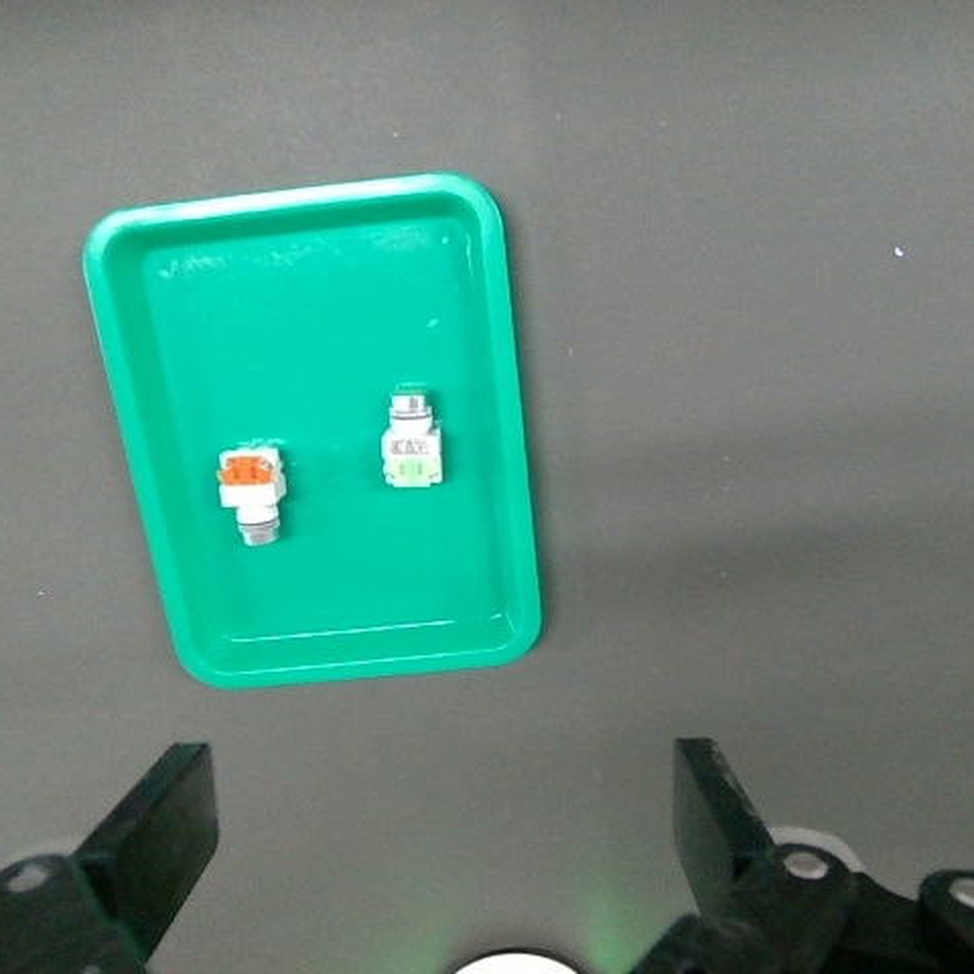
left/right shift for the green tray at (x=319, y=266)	10.6 cm left
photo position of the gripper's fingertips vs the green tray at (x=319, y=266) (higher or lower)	lower
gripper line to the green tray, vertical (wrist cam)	18.0 cm up
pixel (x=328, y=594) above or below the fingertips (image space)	above
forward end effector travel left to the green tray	36.5 cm
